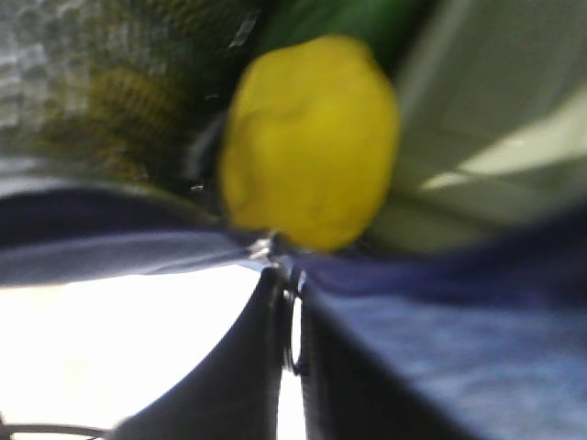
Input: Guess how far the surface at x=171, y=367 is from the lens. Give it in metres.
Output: 0.24 metres
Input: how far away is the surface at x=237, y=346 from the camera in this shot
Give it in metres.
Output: 0.08 metres
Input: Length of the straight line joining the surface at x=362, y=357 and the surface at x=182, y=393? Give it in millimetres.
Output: 30 millimetres
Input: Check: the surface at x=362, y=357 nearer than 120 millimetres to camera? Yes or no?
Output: yes
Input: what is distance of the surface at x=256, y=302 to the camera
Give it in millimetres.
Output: 96 millimetres
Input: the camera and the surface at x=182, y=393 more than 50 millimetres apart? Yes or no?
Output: yes
